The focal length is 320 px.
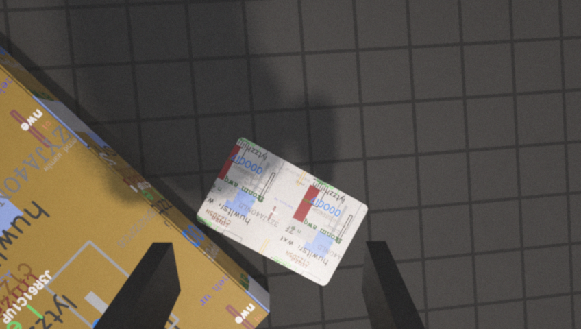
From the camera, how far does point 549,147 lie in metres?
0.196

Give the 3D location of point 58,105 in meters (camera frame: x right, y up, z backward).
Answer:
(-0.121, 0.031, -0.168)

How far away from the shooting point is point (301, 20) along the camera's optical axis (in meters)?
0.183

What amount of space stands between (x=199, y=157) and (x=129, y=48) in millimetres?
71

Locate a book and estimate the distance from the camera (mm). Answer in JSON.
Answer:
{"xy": [93, 225], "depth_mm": 158}

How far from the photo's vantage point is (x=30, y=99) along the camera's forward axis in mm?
153

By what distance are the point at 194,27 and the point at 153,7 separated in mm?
24

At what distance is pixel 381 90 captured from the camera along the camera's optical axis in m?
0.188

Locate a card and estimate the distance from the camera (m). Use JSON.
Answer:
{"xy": [281, 212], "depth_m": 0.185}

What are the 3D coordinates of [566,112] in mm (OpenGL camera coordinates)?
(169, 32, -196)

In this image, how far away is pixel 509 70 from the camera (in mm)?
193

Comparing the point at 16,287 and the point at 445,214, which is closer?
the point at 16,287

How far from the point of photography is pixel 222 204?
0.599 ft

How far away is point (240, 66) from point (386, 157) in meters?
0.100

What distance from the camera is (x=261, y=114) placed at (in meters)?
0.183

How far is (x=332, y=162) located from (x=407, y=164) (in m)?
0.045

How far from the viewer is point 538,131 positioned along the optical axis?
196 mm
